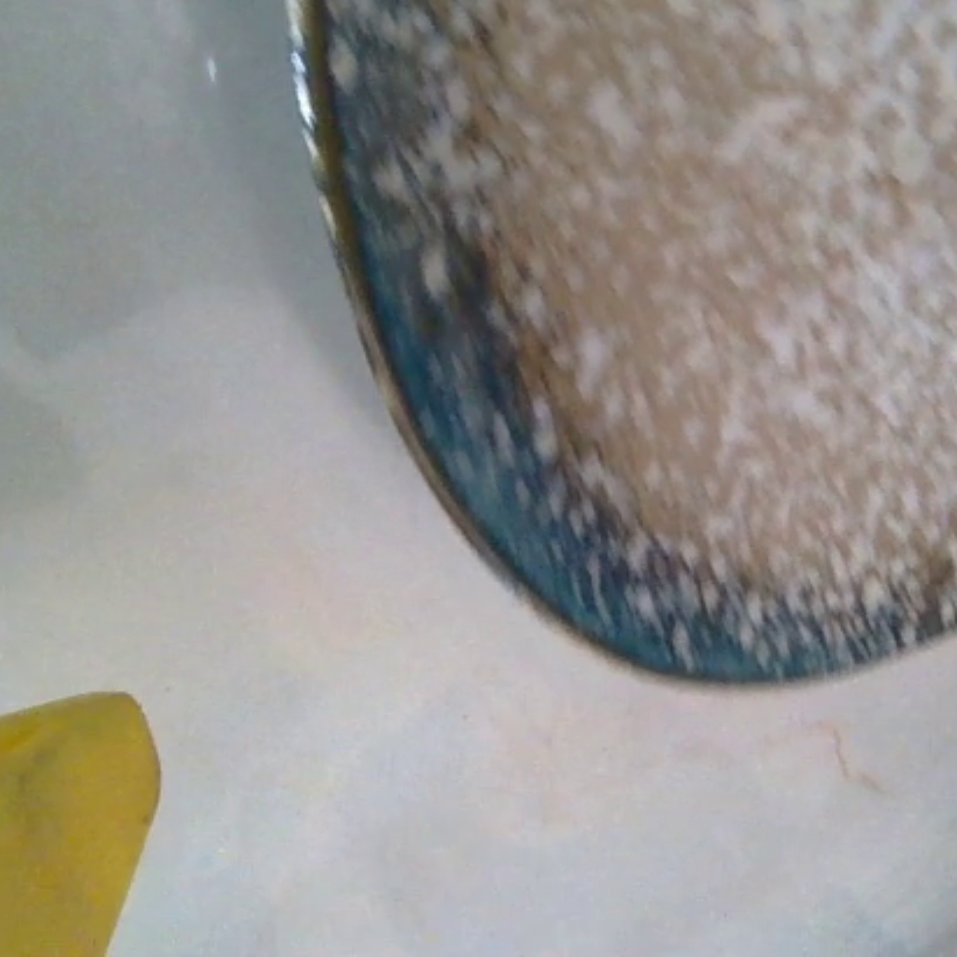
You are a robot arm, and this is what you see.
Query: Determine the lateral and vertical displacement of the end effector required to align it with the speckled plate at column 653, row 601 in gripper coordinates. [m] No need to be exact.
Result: right by 0.01; down by 0.02
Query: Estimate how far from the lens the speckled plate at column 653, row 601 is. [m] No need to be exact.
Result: 0.15
